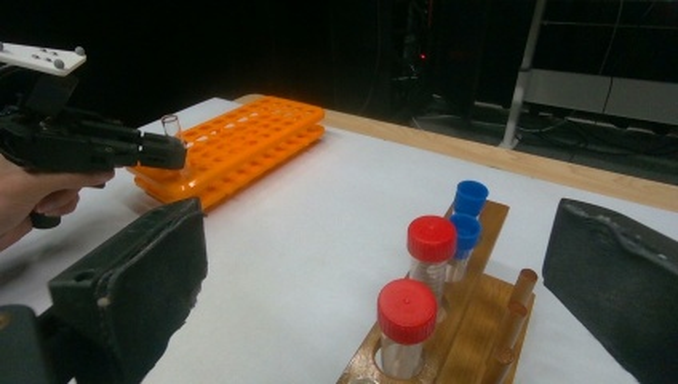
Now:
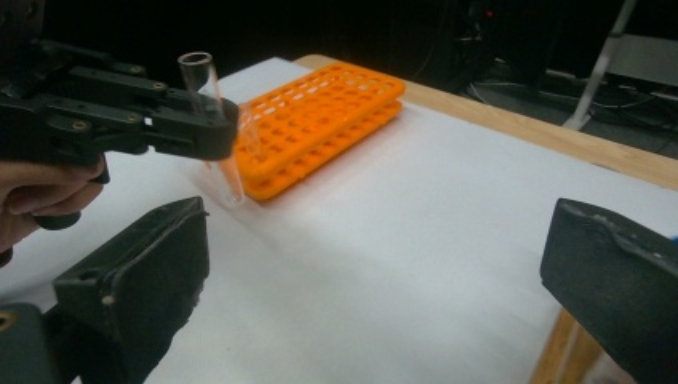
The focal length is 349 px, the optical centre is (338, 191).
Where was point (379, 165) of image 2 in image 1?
[303, 179]
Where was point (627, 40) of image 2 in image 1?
[535, 73]
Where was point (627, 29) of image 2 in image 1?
[533, 64]
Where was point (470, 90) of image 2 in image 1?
[413, 123]
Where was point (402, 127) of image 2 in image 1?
[324, 147]
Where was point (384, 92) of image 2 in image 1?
[305, 117]
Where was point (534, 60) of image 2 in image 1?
[464, 93]
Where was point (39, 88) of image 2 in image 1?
moved
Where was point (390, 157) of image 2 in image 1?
[313, 172]
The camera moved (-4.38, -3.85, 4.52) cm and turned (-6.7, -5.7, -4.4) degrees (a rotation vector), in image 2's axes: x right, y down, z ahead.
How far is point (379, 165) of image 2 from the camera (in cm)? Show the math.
In image 1: (303, 179)
Lens distortion: small
Corrected for the turn = (303, 179) rotated by (6.7, 5.7, 4.4) degrees = (340, 137)
Disparity in x = 340 - 379 = -39 px
Pixels from centre = 340 - 338 = 2 px
Depth = (focal length × move right - pixels from centre × move ahead) / disparity = (349 × (-4.38) - 2 × 4.52) / (-39) = (-1528.62 - 9.04) / (-39) = -1537.66 / (-39) = 39.4 cm
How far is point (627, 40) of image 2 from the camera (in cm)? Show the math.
In image 1: (535, 73)
Lens distortion: small
Corrected for the turn = (535, 73) rotated by (6.7, 5.7, 4.4) degrees = (606, 35)
Disparity in x = 606 - 627 = -21 px
Pixels from centre = 606 - 338 = 268 px
Depth = (focal length × move right - pixels from centre × move ahead) / disparity = (349 × (-4.38) - 268 × 4.52) / (-21) = (-1528.62 - 1211.36) / (-21) = -2739.98 / (-21) = 130.5 cm
